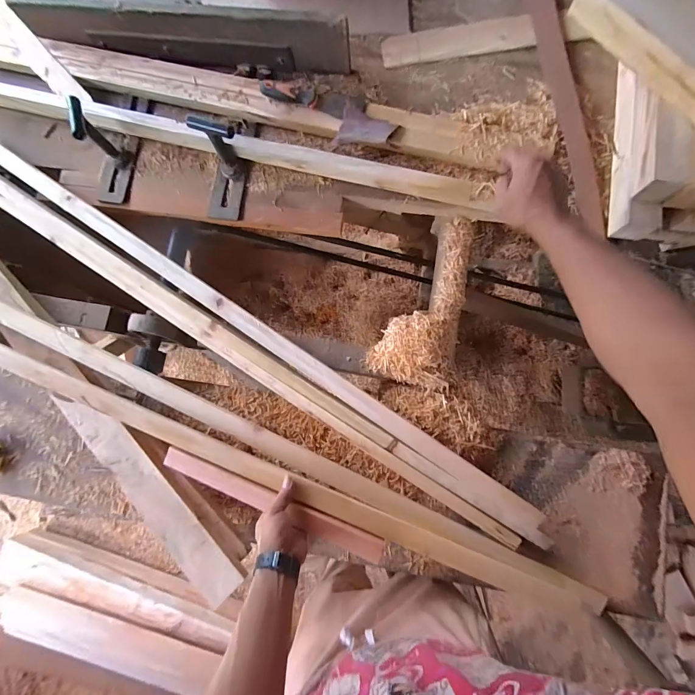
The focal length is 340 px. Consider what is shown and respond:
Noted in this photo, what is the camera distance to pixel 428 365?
2.049 ft

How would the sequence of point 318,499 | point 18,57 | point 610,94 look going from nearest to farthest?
point 318,499 → point 610,94 → point 18,57

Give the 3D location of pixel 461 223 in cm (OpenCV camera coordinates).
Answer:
(21.8, -23.8, 65.4)

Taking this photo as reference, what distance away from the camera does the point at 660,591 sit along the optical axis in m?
0.614

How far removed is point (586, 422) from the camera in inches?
41.38

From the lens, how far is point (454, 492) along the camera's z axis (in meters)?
0.621

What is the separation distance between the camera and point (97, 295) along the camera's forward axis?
40.09 inches

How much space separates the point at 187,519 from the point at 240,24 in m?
0.912

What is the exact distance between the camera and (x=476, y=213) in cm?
61.0

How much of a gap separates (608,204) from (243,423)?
0.765 metres

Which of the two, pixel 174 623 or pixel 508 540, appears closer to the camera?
pixel 508 540

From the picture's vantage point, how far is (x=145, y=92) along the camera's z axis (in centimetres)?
71.2

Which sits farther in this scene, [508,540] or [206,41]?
[206,41]

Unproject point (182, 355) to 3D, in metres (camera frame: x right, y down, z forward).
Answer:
(-0.696, 0.035, 1.449)

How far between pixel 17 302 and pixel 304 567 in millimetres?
1277

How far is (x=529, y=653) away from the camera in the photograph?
4.301ft

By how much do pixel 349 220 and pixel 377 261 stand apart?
246 millimetres

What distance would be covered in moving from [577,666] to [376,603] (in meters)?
1.324

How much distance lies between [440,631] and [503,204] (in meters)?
0.658

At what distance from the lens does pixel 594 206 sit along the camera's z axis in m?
0.621

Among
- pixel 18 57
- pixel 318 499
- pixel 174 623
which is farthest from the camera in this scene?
pixel 174 623

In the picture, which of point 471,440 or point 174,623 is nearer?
point 471,440

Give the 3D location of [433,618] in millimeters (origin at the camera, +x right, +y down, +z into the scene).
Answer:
(142, 446, 563)
